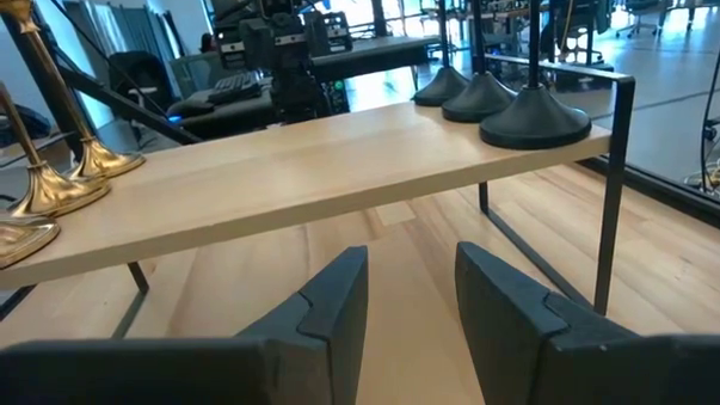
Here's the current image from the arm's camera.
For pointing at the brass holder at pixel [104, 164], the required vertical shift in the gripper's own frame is down.
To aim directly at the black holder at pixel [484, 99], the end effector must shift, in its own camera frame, up.
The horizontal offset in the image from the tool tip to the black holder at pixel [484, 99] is 0.070 m to the right.
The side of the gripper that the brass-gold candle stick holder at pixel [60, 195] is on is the left.
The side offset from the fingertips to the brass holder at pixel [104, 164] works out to 0.238 m to the left.
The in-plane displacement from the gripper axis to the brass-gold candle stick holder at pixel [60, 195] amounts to 0.223 m to the left and 0.036 m down.
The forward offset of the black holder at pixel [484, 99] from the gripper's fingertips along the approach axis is 0.210 m.
